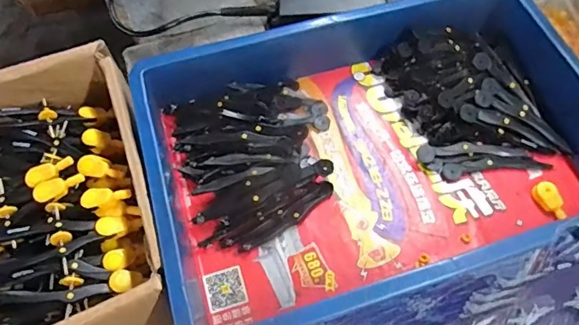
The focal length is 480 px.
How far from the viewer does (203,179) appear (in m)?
0.471

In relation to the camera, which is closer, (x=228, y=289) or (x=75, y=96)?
(x=228, y=289)

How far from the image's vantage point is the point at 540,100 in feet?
1.720

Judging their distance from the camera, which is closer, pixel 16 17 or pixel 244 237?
pixel 244 237

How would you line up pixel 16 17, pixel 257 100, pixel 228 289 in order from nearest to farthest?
1. pixel 228 289
2. pixel 257 100
3. pixel 16 17

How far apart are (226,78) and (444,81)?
237mm

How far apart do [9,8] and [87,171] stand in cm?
124.7

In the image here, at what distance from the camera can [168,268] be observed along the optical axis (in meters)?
0.379

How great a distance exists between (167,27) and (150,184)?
238mm

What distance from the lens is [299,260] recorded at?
0.451 metres

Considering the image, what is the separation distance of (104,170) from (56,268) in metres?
0.103

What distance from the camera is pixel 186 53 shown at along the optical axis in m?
0.481

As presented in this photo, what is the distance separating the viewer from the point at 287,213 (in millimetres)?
464

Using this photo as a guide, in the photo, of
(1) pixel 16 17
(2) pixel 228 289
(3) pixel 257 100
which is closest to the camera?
(2) pixel 228 289

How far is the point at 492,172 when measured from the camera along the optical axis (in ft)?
1.633

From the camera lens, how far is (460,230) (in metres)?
0.468

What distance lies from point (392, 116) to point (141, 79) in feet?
0.878

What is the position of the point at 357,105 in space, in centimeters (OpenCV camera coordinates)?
(7.5, -6.4, 53.4)

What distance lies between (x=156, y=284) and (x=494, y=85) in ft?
1.303

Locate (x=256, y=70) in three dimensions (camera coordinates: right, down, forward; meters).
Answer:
(-0.038, -0.105, 0.545)

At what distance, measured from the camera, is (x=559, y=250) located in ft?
1.517

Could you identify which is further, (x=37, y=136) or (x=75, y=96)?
(x=75, y=96)

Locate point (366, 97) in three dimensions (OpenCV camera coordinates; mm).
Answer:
(86, -73, 540)
